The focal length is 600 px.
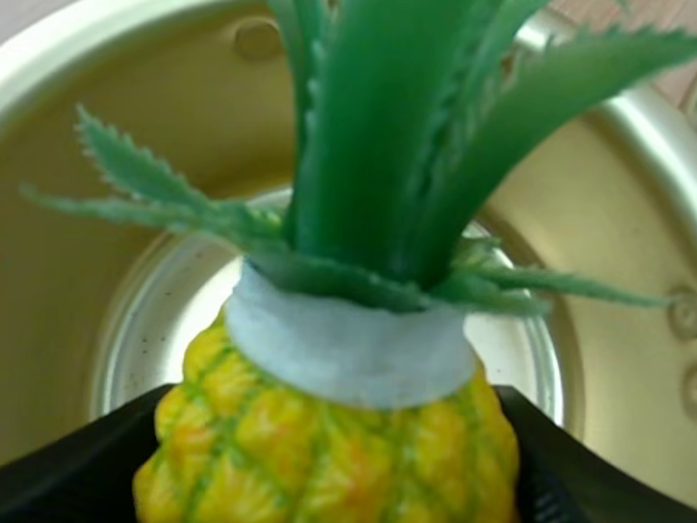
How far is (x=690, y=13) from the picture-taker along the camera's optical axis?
0.204m

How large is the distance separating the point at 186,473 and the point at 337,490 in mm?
21

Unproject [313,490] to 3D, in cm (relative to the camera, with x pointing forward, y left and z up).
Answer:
(7.3, 0.4, -2.8)

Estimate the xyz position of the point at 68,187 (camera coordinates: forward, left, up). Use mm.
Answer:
(132, 60, 16)

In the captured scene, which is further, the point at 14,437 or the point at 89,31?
the point at 14,437

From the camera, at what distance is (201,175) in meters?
0.160

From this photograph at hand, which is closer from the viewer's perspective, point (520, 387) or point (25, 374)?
point (25, 374)

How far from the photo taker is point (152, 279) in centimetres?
16.9

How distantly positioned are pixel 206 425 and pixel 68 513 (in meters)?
0.021

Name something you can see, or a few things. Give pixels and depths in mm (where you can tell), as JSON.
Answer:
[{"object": "green crown", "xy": [402, 106]}, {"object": "pineapple", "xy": [333, 491], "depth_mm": 73}]

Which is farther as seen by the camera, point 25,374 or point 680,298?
point 25,374

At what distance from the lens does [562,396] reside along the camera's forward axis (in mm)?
157

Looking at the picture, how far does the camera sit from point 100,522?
8.9cm

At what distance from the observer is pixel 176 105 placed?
138mm

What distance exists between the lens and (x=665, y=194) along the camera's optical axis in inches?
4.19

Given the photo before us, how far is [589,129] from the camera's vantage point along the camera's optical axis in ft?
0.376

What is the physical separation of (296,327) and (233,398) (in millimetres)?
13
